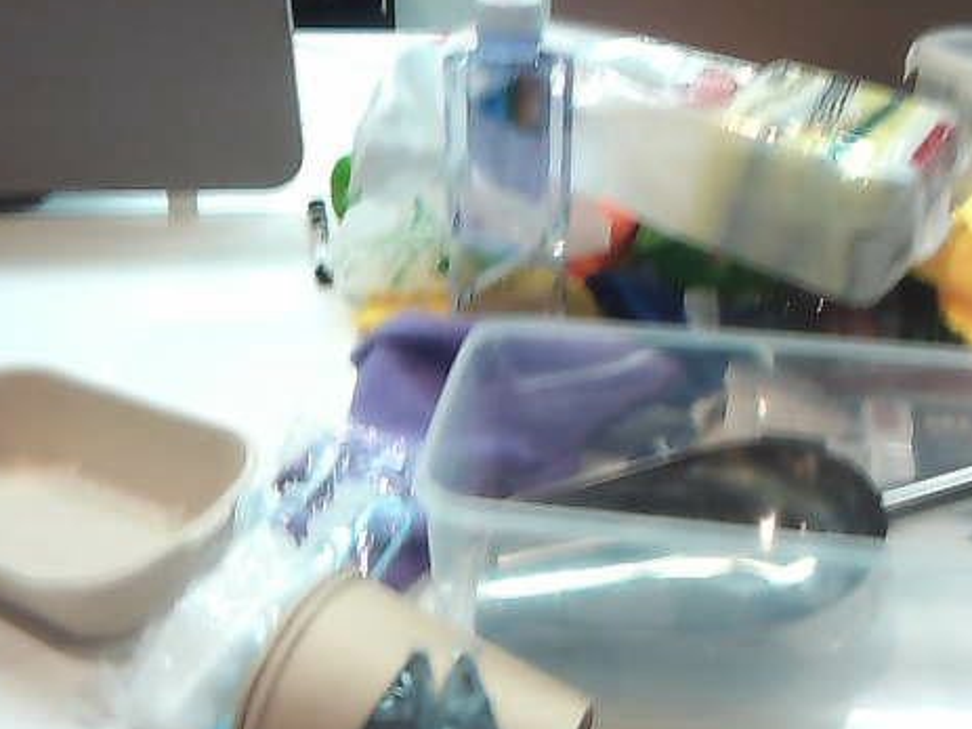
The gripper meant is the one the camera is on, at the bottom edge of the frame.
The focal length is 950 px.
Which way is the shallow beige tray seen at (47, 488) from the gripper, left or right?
Left, no doubt.

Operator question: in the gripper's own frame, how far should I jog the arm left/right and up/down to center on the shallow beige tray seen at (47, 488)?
Aligning the claw with the shallow beige tray seen at (47, 488) in the tool frame takes 23.4 cm left and 22.4 cm down.

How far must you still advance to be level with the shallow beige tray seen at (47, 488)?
The shallow beige tray seen at (47, 488) is 30.3 cm ahead.

